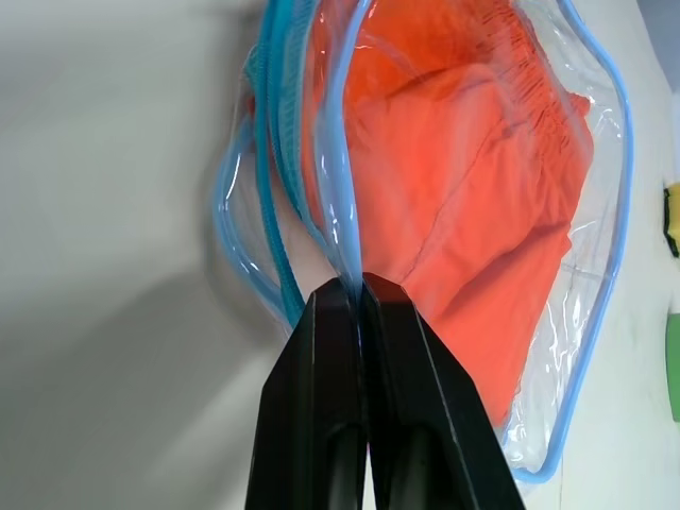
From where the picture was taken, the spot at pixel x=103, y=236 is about 9.2 centimetres away.
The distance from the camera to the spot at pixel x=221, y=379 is 10.5 centimetres.
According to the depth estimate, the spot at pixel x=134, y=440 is 9.0 centimetres from the camera.
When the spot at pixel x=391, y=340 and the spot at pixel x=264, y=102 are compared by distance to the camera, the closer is the spot at pixel x=391, y=340.
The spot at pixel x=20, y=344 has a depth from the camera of 8.0 centimetres.
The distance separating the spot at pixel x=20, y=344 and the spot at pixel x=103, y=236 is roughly 2.6 centimetres.
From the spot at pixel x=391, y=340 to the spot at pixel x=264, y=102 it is 7.2 centimetres.
